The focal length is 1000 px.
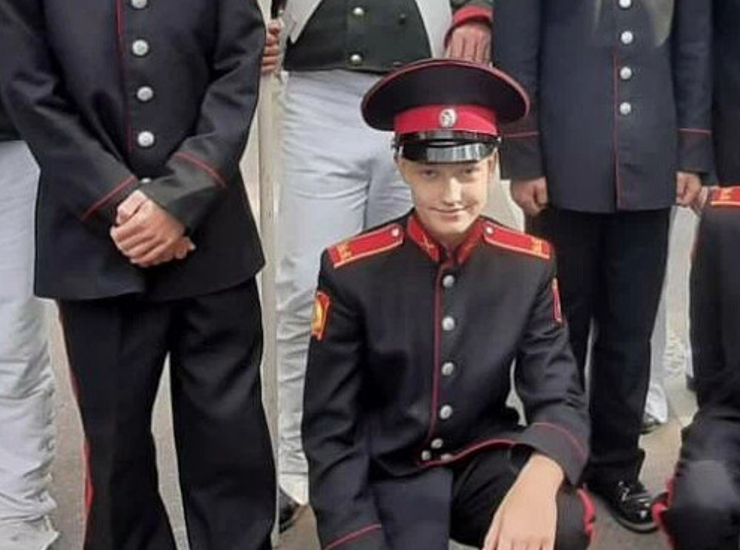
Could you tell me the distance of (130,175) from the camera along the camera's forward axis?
2224 millimetres

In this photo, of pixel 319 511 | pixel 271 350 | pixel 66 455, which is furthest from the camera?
pixel 66 455

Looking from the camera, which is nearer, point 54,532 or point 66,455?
point 54,532

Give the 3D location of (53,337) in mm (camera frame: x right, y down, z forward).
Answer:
(-1546, 282, 5087)

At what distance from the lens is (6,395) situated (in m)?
2.86

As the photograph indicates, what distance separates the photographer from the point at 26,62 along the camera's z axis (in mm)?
2193

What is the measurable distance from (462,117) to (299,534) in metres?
1.56

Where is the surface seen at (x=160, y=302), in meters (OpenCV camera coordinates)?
(-0.49, 0.06, 2.40)

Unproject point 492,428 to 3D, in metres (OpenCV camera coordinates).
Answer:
(0.31, 0.38, 2.57)

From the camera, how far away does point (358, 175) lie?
10.1 feet

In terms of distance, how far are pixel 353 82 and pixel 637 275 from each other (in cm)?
104

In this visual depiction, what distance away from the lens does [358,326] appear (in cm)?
243

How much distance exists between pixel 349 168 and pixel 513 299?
0.84 meters

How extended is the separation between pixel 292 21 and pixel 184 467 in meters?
1.36

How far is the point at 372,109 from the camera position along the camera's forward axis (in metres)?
2.44

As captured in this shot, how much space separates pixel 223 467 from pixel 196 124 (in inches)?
32.8

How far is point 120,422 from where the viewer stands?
244cm

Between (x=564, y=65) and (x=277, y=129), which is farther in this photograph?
(x=277, y=129)

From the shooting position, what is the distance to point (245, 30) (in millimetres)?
2320

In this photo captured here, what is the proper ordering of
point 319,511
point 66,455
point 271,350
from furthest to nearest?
point 66,455, point 271,350, point 319,511

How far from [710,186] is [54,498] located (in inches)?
93.1

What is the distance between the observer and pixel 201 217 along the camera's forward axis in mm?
2259

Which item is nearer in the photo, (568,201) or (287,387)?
(568,201)
